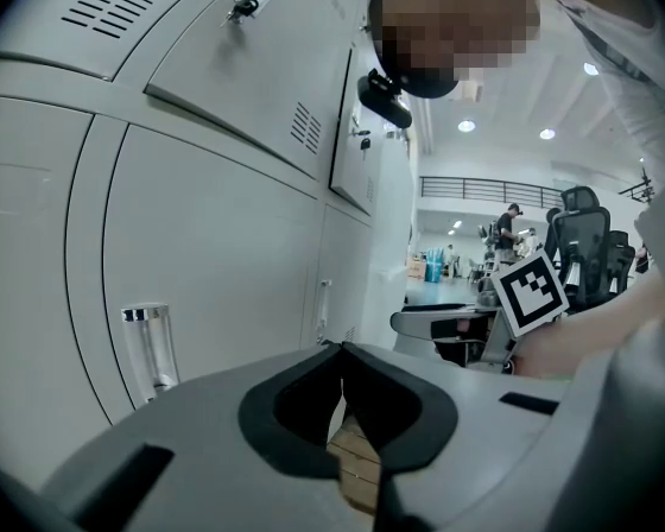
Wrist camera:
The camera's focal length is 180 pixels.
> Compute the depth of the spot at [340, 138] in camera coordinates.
About 11.9 in
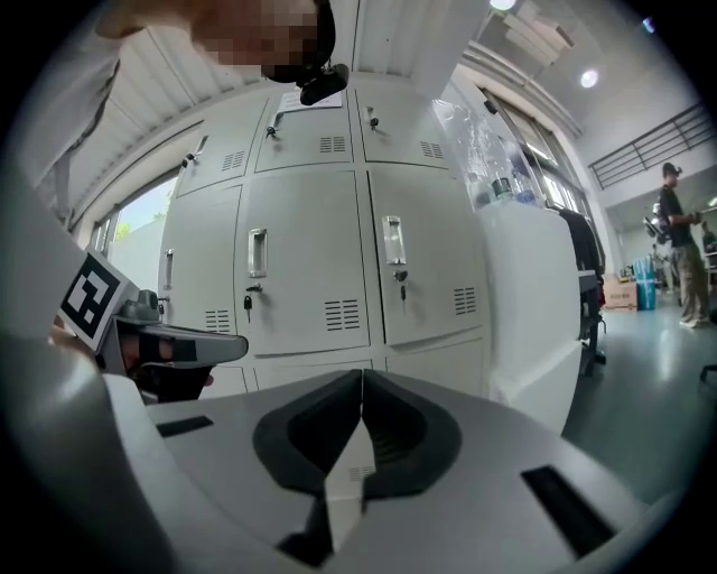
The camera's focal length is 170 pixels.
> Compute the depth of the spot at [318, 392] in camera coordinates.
About 2.7 in
